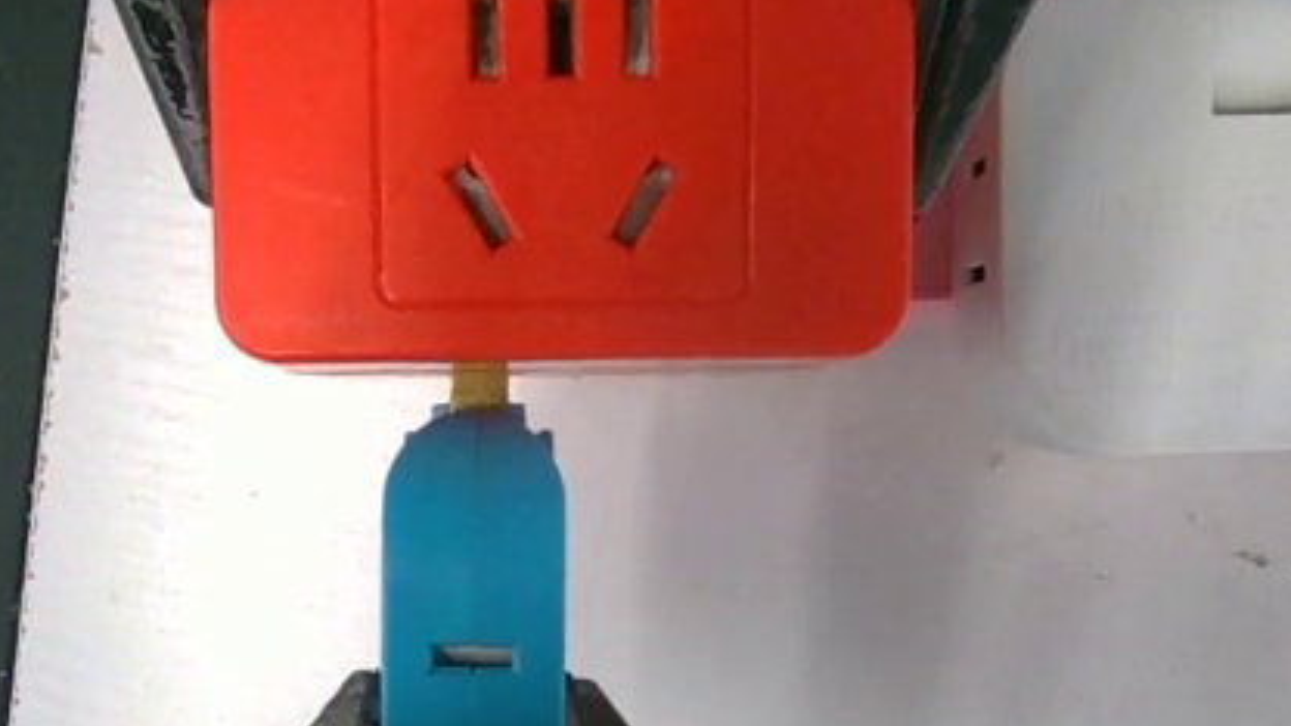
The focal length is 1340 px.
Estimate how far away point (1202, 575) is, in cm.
22.0
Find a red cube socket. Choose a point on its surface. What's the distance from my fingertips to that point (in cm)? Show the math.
Where the fingertips would meet: pixel (477, 706), depth ≈ 14.9 cm
Red cube socket: pixel (566, 13), depth ≈ 11.4 cm
Forward = object depth − fingertip depth = 11.4 − 14.9 = -3.5 cm
Right of the fingertips ≈ 0.8 cm
Down from the fingertips ≈ -6.3 cm
Distance = √(forward² + right² + down²) = √((-3.5)² + 0.8² + (-6.3)²) = 7.3 cm
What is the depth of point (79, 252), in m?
0.249
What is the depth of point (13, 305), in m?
0.253
